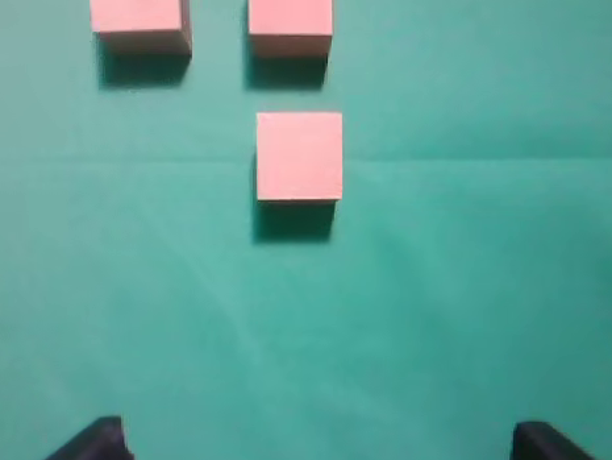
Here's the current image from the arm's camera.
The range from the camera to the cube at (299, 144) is 23.0 centimetres.
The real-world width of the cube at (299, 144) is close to 3.0 centimetres.
